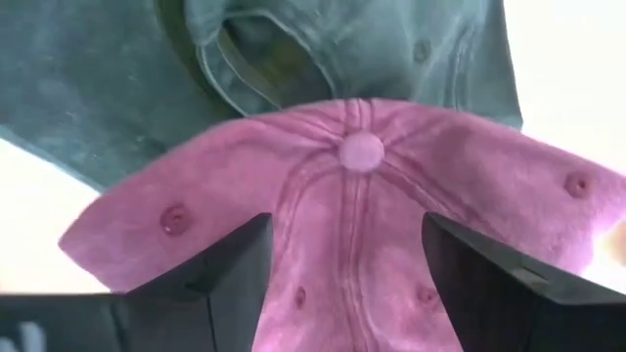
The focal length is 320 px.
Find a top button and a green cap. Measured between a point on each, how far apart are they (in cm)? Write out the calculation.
Top button: at (362, 150), depth ≈ 11.5 cm
Green cap: at (323, 49), depth ≈ 13.6 cm
Gap across the image ≈ 4.7 cm
Depth gap = 13.6 - 11.5 = 2.1 cm
Distance = √(gap across the image² + depth gap²) = √(4.7² + 2.1²) = 5.1 cm
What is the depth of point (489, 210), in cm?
10.8
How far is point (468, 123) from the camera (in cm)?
11.2
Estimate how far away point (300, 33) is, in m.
0.132
